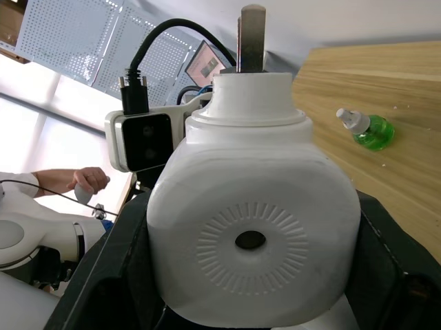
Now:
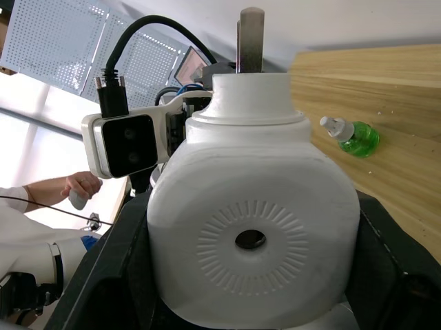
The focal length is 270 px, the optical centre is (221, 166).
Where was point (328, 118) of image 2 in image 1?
[344, 110]
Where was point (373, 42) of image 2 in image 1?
[390, 38]
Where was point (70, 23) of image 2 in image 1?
[84, 14]
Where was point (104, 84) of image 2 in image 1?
moved
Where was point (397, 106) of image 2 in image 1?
[413, 101]
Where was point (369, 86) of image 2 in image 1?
[385, 82]
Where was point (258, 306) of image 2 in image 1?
moved
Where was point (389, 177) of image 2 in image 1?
[403, 170]
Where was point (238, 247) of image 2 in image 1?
on the gripper
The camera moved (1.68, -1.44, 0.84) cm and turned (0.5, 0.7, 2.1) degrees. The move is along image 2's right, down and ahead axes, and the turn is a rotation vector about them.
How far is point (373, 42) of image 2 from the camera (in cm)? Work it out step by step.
Same point in image 1: (390, 38)
Lens distortion: small
Without the rotation = (390, 38) rotated by (-0.5, -0.7, -2.1) degrees = (380, 36)
Shift in x = 380 - 373 = 7 px, too small to triangulate
Depth ~ 40.9 cm
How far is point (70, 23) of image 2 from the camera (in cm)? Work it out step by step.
Same point in image 1: (84, 14)
Lens distortion: small
Without the rotation = (84, 14) rotated by (-0.5, -0.7, -2.1) degrees = (75, 21)
Shift in x = 75 - 70 = 5 px, too small to triangulate
Depth ~ 106.5 cm
